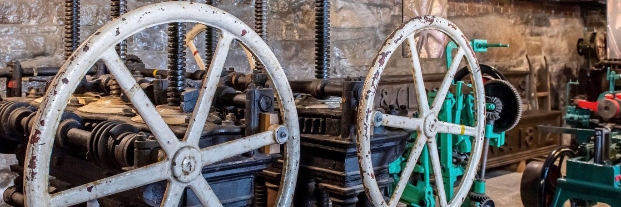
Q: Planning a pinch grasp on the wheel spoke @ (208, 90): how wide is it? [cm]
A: 3.6 cm
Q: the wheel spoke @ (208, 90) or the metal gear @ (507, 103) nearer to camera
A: The wheel spoke
